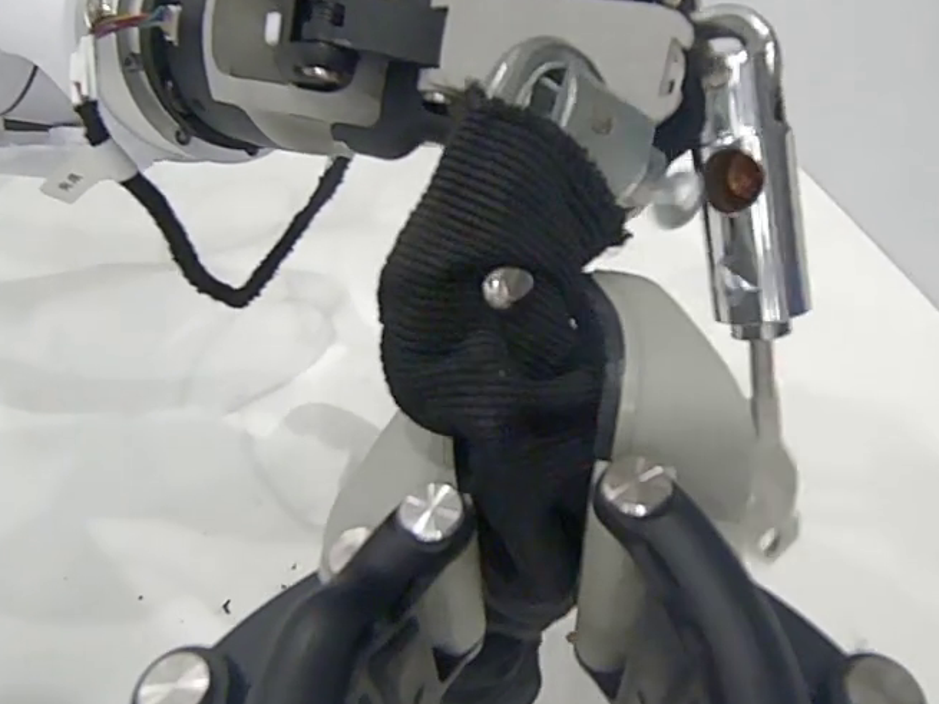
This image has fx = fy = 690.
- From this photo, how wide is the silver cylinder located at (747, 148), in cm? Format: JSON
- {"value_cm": 1.7}
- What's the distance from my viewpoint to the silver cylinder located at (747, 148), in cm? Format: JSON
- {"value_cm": 12.1}
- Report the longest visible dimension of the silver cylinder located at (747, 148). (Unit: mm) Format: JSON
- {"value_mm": 60}
